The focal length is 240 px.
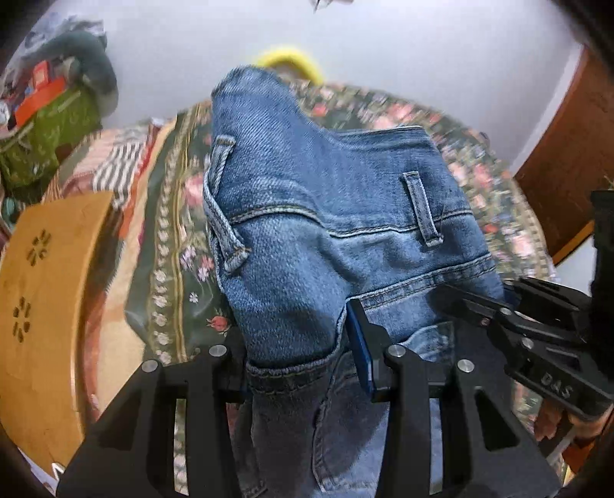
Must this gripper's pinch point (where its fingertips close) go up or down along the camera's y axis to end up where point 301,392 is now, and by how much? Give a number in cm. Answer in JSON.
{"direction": "down", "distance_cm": 2.2}

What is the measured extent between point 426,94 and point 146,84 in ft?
4.844

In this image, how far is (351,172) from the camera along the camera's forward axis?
13.0 cm

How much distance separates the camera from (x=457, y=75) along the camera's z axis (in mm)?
871

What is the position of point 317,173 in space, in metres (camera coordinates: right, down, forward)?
(0.005, -0.037, 0.116)

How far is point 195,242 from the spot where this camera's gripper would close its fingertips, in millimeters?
163

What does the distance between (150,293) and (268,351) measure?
0.176m

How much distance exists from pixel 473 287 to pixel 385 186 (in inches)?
3.37

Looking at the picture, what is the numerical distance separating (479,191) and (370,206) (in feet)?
1.228

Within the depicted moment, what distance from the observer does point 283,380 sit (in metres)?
0.077

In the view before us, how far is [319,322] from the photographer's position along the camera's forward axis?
8.6 centimetres

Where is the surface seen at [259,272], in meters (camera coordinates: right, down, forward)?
(-0.018, 0.009, 0.084)

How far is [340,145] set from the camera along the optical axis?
13.4cm

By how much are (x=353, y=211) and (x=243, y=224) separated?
0.061m

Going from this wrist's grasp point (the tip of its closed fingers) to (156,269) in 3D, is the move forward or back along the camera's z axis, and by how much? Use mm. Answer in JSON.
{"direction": "forward", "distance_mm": 77}

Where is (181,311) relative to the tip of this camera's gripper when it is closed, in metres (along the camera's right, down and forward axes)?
(-0.122, 0.027, 0.068)

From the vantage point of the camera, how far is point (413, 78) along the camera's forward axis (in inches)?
36.35

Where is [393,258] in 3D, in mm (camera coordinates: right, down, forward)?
(47, 6, 125)

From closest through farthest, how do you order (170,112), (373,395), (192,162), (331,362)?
1. (373,395)
2. (331,362)
3. (192,162)
4. (170,112)

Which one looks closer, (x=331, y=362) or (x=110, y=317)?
(x=331, y=362)

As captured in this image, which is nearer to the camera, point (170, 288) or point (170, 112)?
point (170, 288)

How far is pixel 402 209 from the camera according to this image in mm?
130

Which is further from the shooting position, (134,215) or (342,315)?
(134,215)

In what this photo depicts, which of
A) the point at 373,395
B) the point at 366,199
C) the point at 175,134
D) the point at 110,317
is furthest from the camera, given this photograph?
the point at 175,134

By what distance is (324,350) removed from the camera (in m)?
0.085

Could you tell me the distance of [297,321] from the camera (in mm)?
83

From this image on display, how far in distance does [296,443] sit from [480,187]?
0.478m
